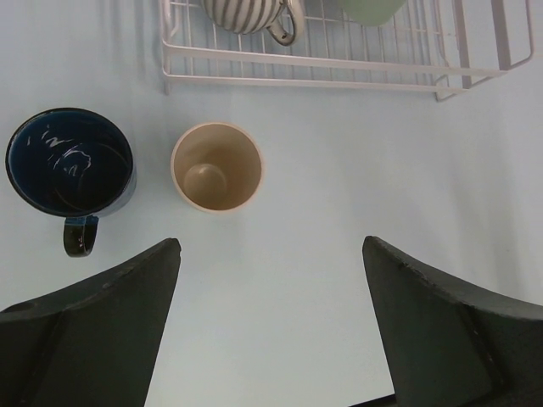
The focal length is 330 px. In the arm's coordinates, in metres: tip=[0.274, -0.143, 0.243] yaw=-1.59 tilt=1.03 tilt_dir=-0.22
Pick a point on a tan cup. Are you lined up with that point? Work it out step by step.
Tan cup: at (217, 170)
Going straight down, the gripper lands at: (208, 246)
Error right in the picture ≈ 0.008 m
Error up in the picture ≈ 0.087 m
Picture right, in the arm's axes = (cos(yaw), sin(yaw)) = (cos(-1.59), sin(-1.59)) = (-0.019, -1.000)
Picture up, in the arm's axes = (-sin(yaw), cos(yaw)) = (1.000, -0.019)
Move = error right × picture right + error up × picture up = 0.008 × (-0.019, -1.000) + 0.087 × (1.000, -0.019) = (0.087, -0.010) m
Target = tip + move = (0.274, -0.143) + (0.087, -0.010) = (0.361, -0.153) m
Length of the move = √(0.087² + (-0.010)²) = 0.088 m
Lined up (within 0.02 m)? 0.088 ≥ 0.02, so no
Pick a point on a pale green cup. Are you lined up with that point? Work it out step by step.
Pale green cup: at (365, 16)
Going straight down, the gripper lands at: (208, 246)
Error right in the picture ≈ 0.164 m
Error up in the picture ≈ 0.259 m
Picture right, in the arm's axes = (cos(yaw), sin(yaw)) = (cos(-1.59), sin(-1.59)) = (-0.019, -1.000)
Picture up, in the arm's axes = (-sin(yaw), cos(yaw)) = (1.000, -0.019)
Move = error right × picture right + error up × picture up = 0.164 × (-0.019, -1.000) + 0.259 × (1.000, -0.019) = (0.256, -0.169) m
Target = tip + move = (0.274, -0.143) + (0.256, -0.169) = (0.530, -0.312) m
Length of the move = √(0.256² + (-0.169)²) = 0.307 m
Lined up (within 0.02 m)? 0.307 ≥ 0.02, so no
